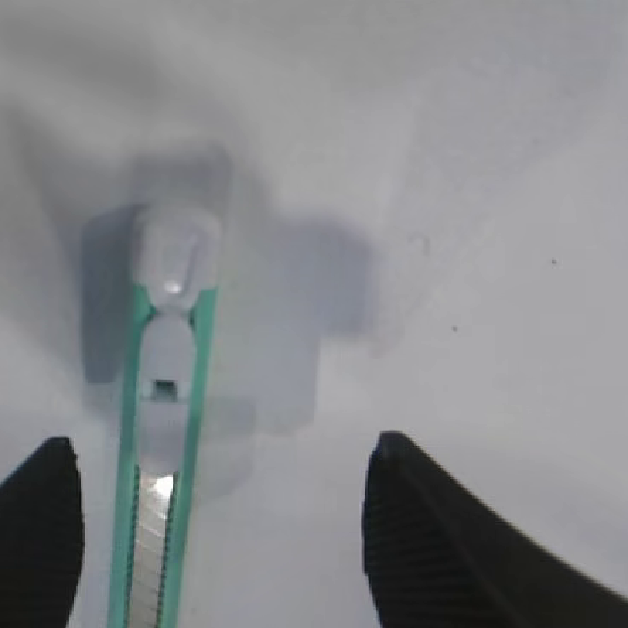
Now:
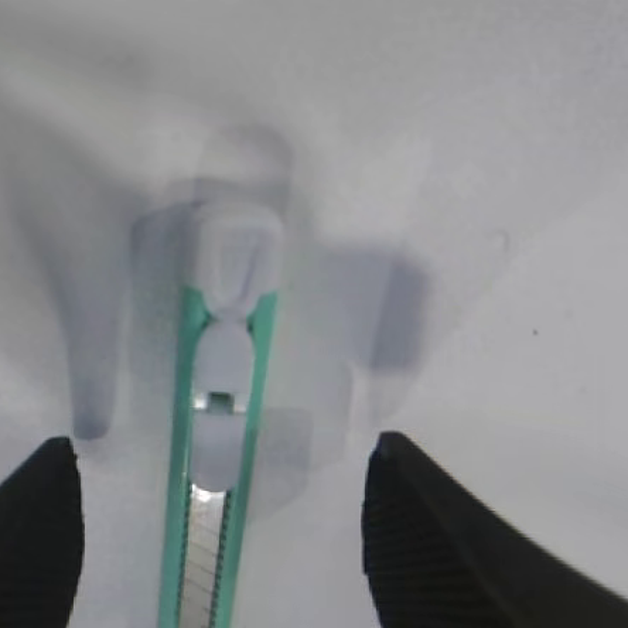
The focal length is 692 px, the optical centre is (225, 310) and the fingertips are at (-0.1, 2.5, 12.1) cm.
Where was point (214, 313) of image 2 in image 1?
[157, 307]
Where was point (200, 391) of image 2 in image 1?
[146, 380]
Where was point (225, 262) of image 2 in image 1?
[167, 260]
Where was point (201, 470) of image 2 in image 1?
[148, 455]
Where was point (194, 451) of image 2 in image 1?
[141, 437]
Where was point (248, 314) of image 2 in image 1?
[189, 308]
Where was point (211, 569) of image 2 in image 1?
[159, 551]
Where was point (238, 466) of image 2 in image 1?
[183, 450]
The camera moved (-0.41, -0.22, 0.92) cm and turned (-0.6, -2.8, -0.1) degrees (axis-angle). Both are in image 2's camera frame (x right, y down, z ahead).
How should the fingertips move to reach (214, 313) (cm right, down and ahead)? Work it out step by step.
In image 1: (157, 307)
Lens distortion: small
With the camera's turn undone = (157, 307) rotated by (0.6, 2.8, 0.1) degrees = (191, 300)
Disparity in x = 191 - 214 = -23 px
Pixels from centre = 191 - 225 = -34 px
Depth = (focal length × move right - pixels from centre × move ahead) / disparity = (692 × (-0.41) - (-34) × 0.92) / (-23) = (-283.72 - (-31.28)) / (-23) = -252.44 / (-23) = 11.0 cm
Right of the camera = (x - centre x) × depth / focal length = (214 - 225) × 11.0 / 692 = -0.2 cm
Down from the camera = (y - centre y) × depth / focal length = (313 - 310) × 11.0 / 692 = 0.0 cm
Offset = (right, down, depth) - fingertips = (-0.2, 0.0, 11.0) - (-0.1, 2.5, 12.1) = (-0.1, -2.5, -1.1) cm
Between the fingers? no
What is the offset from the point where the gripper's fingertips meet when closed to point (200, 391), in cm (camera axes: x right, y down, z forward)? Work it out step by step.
In image 1: (146, 380)
Lens distortion: small
With the camera's turn undone = (146, 380) rotated by (0.6, 2.8, 0.1) degrees = (180, 372)
Disparity in x = 180 - 200 = -20 px
Pixels from centre = 180 - 225 = -45 px
Depth = (focal length × move right - pixels from centre × move ahead) / disparity = (692 × (-0.41) - (-45) × 0.92) / (-20) = (-283.72 - (-41.4)) / (-20) = -242.32 / (-20) = 12.1 cm
Right of the camera = (x - centre x) × depth / focal length = (200 - 225) × 12.1 / 692 = -0.4 cm
Down from the camera = (y - centre y) × depth / focal length = (391 - 310) × 12.1 / 692 = 1.4 cm
Offset = (right, down, depth) - fingertips = (-0.4, 1.4, 12.1) - (-0.1, 2.5, 12.1) = (-0.3, -1.1, 0.0) cm
Between the fingers? maybe
